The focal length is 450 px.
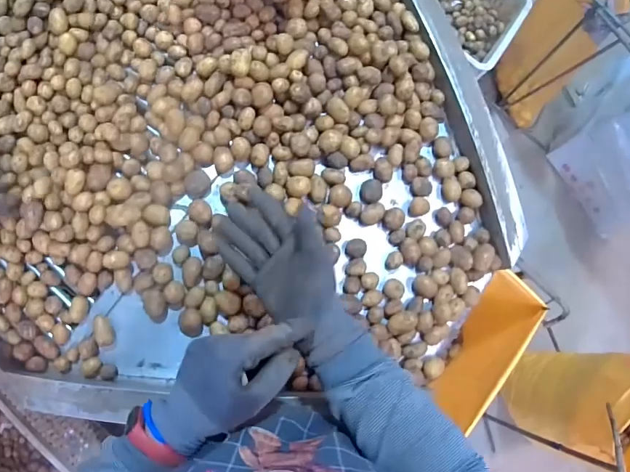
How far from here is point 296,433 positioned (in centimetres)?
40.2

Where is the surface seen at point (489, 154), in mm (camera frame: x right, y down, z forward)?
(278, -123, 658)

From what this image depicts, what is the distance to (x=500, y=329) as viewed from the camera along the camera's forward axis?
1059 millimetres

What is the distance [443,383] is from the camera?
1.016 metres

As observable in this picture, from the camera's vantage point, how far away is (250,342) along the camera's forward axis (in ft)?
1.147

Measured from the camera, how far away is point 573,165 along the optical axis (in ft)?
5.346

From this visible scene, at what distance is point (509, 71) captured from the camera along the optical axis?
64.36 inches

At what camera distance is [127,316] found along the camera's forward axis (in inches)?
23.38

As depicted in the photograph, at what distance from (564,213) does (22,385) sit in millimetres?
1943

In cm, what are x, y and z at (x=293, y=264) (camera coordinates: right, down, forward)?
(-2.1, 2.8, 44.9)

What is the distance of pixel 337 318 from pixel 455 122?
17.09 inches

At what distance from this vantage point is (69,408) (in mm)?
513

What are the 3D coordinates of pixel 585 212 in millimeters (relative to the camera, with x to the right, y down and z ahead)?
(1183, -86, 1682)

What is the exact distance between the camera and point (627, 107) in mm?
1219

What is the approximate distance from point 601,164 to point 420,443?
159.1cm
